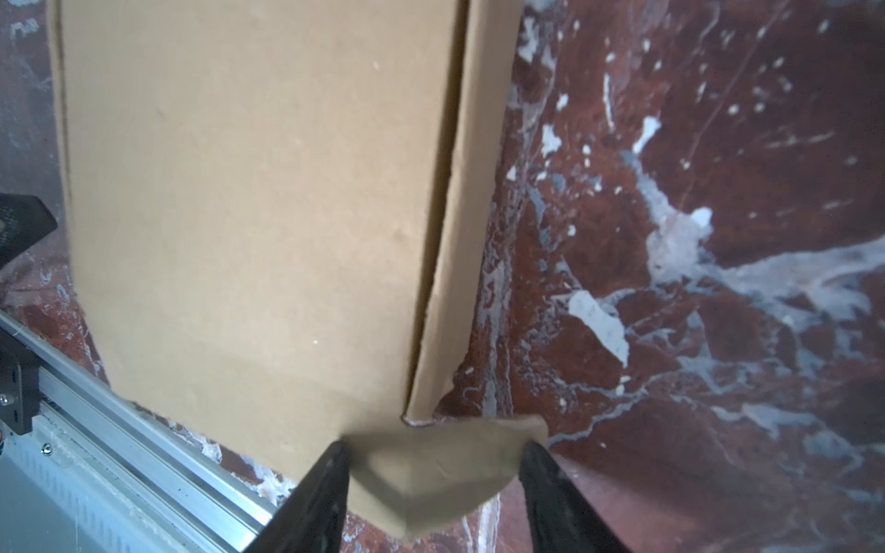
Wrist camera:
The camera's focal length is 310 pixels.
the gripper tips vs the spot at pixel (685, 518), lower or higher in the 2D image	Higher.
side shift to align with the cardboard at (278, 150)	Left by 0.04 m.
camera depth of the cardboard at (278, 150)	0.09 m.
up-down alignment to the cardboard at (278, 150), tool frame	Up by 0.08 m.
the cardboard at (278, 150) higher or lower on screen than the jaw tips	Higher.
